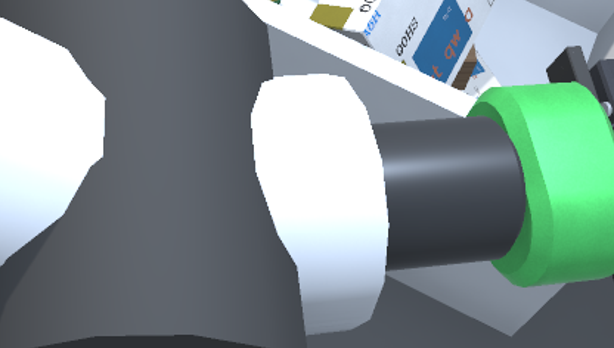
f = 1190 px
<question>How much more distant than pixel (189, 72) is pixel (385, 310) in mm? Leave out the unit.</question>
<answer>384</answer>
<question>What is the depth value of pixel (21, 238) in mm? Leave out the unit.</question>
<answer>296</answer>
<question>Pixel (591, 173) is how far from pixel (509, 308) in mm? Leave out the unit.</question>
<answer>329</answer>
